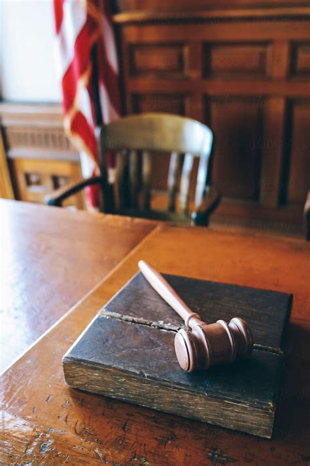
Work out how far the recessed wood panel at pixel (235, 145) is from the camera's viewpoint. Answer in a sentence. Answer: That's 10.5 ft.
